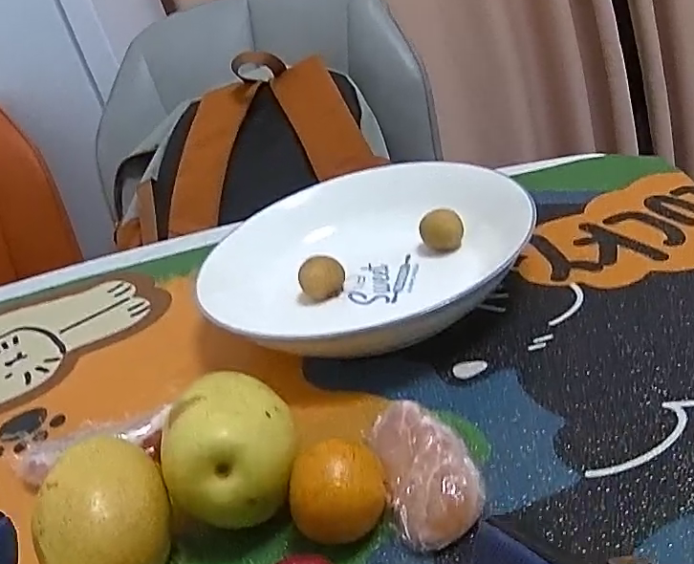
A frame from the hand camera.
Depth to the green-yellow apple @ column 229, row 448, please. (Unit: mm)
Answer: 261 mm
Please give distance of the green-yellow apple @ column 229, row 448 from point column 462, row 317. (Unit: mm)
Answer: 173 mm
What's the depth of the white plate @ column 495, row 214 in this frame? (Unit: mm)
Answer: 429 mm
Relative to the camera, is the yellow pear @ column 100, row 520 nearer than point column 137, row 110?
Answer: Yes
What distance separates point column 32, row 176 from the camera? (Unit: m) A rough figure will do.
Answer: 1.06 m
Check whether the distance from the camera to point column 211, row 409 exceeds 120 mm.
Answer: Yes
